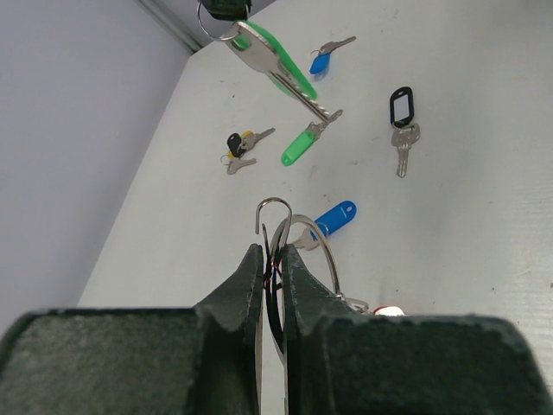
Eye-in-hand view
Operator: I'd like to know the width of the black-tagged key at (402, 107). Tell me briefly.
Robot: 22 millimetres or so.
